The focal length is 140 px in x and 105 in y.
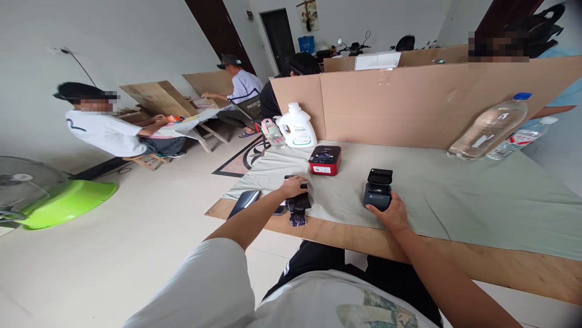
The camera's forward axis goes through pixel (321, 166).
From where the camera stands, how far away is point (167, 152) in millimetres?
1862

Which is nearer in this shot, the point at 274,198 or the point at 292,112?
the point at 274,198

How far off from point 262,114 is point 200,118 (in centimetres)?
83.8

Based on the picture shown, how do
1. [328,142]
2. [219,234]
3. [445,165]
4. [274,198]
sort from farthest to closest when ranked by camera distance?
[328,142]
[445,165]
[274,198]
[219,234]

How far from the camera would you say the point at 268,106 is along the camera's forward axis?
4.010ft

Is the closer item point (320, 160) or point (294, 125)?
point (320, 160)

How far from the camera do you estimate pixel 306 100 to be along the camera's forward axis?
2.266 feet

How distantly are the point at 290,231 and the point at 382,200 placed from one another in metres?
0.32

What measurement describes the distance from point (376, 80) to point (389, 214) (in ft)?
2.05

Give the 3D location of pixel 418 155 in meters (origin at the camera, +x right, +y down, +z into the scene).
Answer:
(0.477, -0.072, 0.697)

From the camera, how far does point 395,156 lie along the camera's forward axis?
0.71m

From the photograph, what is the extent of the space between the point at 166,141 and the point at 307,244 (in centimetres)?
222.0

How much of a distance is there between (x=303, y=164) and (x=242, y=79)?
161.9cm

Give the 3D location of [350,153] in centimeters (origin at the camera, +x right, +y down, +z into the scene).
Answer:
(15.2, -9.0, 74.9)

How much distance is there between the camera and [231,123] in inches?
71.74

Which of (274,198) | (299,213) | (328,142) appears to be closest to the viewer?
(274,198)

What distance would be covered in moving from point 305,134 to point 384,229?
63.1cm

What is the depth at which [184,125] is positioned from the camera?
4.801ft

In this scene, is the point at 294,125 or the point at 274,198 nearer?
the point at 274,198

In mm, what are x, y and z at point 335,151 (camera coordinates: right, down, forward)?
(61, -85, 610)

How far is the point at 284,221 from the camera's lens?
473 mm

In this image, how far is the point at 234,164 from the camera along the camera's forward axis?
1.59 meters

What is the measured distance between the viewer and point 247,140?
6.759ft
